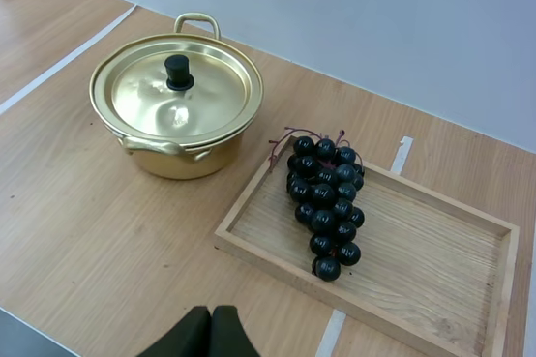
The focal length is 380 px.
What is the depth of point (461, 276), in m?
0.354
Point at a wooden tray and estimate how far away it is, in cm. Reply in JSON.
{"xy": [431, 281], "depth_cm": 34.9}
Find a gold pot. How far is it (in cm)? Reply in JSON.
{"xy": [177, 96], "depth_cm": 36.1}
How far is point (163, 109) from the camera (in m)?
0.353
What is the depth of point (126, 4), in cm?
57.4
